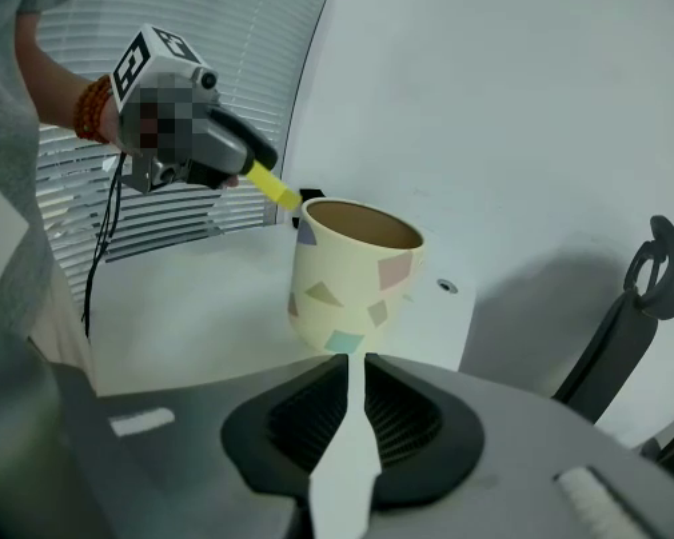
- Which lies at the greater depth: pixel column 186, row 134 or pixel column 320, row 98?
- That's pixel column 320, row 98.
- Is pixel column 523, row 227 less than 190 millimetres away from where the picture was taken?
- No
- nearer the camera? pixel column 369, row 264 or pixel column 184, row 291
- I'd say pixel column 369, row 264.
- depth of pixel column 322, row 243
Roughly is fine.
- The depth is 215 millimetres.
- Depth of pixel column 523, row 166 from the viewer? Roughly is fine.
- 365 millimetres or so.
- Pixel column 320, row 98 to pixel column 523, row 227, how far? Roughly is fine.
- That's roughly 697 millimetres.
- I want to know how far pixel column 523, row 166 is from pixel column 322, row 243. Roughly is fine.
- approx 590 millimetres
